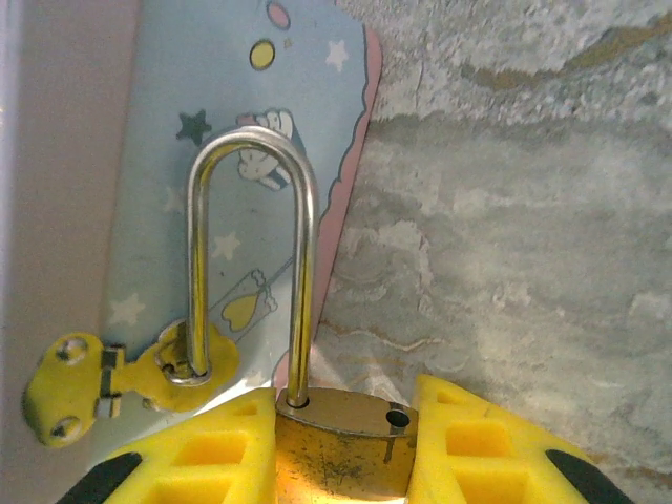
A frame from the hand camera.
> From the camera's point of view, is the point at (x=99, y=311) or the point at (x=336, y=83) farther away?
the point at (x=336, y=83)
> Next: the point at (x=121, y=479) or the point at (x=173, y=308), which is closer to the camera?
the point at (x=121, y=479)
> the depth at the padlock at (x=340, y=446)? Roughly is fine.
about 7 cm
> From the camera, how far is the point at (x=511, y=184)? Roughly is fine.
about 8 cm
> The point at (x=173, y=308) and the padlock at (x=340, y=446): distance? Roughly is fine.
about 4 cm
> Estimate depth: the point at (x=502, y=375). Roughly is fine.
about 8 cm
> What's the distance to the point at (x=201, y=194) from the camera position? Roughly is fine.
about 7 cm
